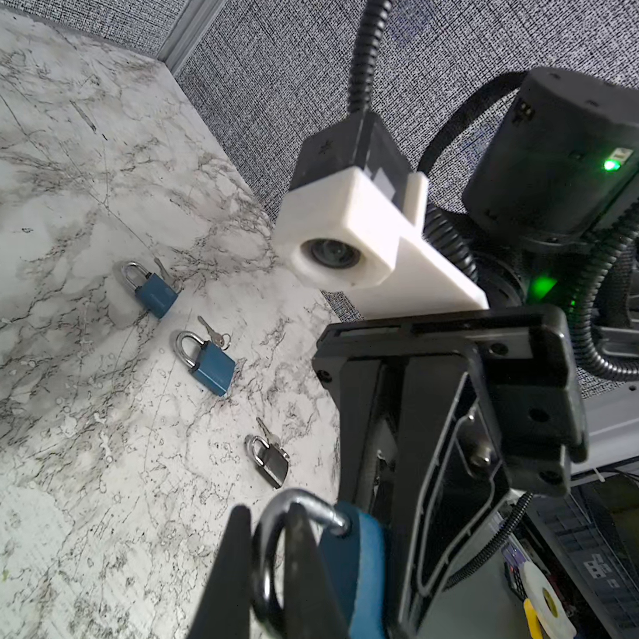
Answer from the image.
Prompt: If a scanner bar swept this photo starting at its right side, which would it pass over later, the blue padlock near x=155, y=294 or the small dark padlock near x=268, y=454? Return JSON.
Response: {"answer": "the blue padlock"}

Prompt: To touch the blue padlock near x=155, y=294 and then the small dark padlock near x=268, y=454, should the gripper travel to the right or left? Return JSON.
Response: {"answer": "right"}

